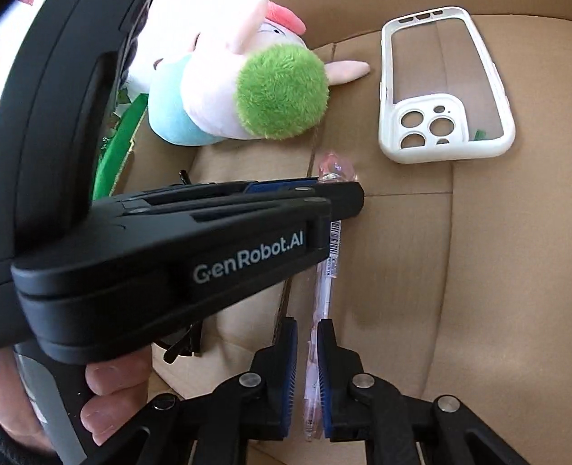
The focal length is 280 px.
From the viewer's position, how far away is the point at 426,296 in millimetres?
112

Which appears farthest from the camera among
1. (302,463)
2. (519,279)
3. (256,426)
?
(302,463)

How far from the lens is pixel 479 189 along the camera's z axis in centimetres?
10.9

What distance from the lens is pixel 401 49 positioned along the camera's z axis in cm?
16.1

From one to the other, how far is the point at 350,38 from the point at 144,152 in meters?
0.22

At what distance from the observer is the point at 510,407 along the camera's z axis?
0.226 feet

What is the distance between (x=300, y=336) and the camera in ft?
0.48

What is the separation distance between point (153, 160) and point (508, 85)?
0.30 meters

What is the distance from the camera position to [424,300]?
0.11 metres

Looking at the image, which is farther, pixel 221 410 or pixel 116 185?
pixel 116 185

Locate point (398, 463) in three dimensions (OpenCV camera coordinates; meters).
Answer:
(0.023, 0.049, 0.040)

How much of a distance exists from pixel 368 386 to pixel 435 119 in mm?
138

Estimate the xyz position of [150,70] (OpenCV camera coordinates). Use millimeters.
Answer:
(-524, -620, 833)

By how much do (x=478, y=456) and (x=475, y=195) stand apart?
0.11 meters

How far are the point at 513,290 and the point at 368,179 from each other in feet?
0.32

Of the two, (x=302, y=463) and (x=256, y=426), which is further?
(x=302, y=463)

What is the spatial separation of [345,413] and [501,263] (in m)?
0.09

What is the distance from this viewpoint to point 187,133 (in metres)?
0.21

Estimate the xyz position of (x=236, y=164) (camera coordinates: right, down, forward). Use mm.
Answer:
(-44, -60, 235)

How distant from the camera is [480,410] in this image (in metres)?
0.08

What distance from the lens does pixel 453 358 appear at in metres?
0.09

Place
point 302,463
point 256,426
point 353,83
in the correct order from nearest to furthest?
point 256,426, point 302,463, point 353,83

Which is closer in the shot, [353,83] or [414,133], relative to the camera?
[414,133]
